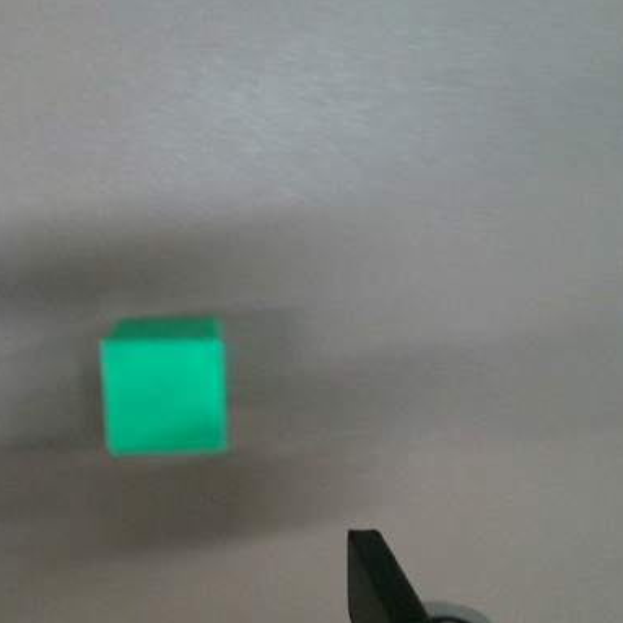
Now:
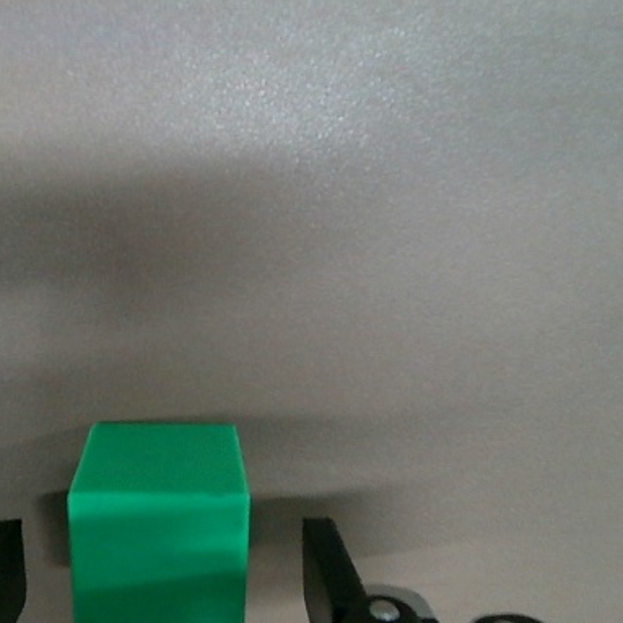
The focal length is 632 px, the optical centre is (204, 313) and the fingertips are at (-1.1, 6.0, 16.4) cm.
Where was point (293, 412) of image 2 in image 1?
[272, 306]
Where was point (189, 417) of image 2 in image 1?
[184, 312]
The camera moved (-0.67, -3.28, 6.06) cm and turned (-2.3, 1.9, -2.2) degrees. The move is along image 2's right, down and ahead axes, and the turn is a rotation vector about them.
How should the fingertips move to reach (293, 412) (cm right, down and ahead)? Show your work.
In image 1: (272, 306)
Lens distortion: small
Without the rotation = (272, 306) rotated by (2.3, -1.9, 2.2) degrees = (252, 283)
Parallax in y = 283 - 412 = -129 px
Pixels from centre = 283 - 313 = -30 px
Depth = (focal length * move down - pixels from centre * move ahead) / parallax = (632 * (-3.28) - (-30) * 6.06) / (-129) = (-2072.96 - (-181.8)) / (-129) = -1891.16 / (-129) = 14.7 cm
Right of the camera = (x - centre x) * depth / focal length = (293 - 204) * 14.7 / 632 = 2.1 cm
Down from the camera = (y - centre y) * depth / focal length = (412 - 313) * 14.7 / 632 = 2.3 cm
Offset = (right, down, depth) - fingertips = (2.1, 2.3, 14.7) - (-1.1, 6.0, 16.4) = (3.2, -3.7, -1.7) cm
Between the fingers? no
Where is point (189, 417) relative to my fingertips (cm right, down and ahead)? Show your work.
In image 1: (184, 312)
Lens distortion: small
Without the rotation = (184, 312) rotated by (2.3, -1.9, 2.2) degrees = (164, 285)
Parallax in y = 285 - 417 = -132 px
Pixels from centre = 285 - 313 = -28 px
Depth = (focal length * move down - pixels from centre * move ahead) / parallax = (632 * (-3.28) - (-28) * 6.06) / (-132) = (-2072.96 - (-169.68)) / (-132) = -1903.28 / (-132) = 14.4 cm
Right of the camera = (x - centre x) * depth / focal length = (189 - 204) * 14.4 / 632 = -0.3 cm
Down from the camera = (y - centre y) * depth / focal length = (417 - 313) * 14.4 / 632 = 2.4 cm
Offset = (right, down, depth) - fingertips = (-0.3, 2.4, 14.4) - (-1.1, 6.0, 16.4) = (0.8, -3.6, -2.0) cm
Between the fingers? no
